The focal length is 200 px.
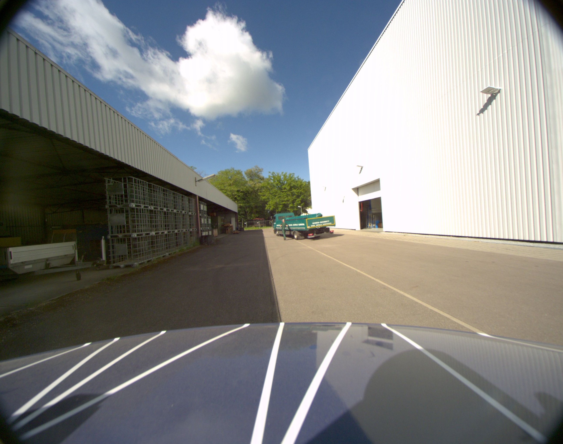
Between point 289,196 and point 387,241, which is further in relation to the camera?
point 289,196

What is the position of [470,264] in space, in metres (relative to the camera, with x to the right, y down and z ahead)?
(5.61, 1.20, 5.91)

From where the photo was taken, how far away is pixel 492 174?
316 inches

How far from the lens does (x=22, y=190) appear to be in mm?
12843

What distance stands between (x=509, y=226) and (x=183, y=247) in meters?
15.6

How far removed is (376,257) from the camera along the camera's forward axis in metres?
7.96

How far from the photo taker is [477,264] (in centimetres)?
585

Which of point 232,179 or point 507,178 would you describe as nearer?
point 507,178

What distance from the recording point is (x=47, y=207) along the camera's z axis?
17.6 metres

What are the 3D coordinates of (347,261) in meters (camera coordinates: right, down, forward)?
(2.59, 1.47, 7.85)

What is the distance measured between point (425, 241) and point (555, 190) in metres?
4.71

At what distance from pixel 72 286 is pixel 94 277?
102 centimetres

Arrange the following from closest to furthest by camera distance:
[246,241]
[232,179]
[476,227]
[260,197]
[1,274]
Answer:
[1,274] < [476,227] < [246,241] < [232,179] < [260,197]

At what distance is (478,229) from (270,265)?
929 cm

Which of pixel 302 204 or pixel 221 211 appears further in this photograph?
pixel 302 204

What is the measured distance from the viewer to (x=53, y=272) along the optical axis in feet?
19.9

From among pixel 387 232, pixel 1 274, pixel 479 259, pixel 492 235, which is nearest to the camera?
pixel 1 274

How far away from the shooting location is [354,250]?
995 cm

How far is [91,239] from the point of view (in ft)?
26.0

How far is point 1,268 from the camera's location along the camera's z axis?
4.84 m

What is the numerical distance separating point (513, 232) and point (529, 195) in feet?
4.76

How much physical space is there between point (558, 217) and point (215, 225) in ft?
91.0

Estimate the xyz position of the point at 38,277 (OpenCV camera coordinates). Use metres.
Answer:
(-6.81, 1.49, 5.51)
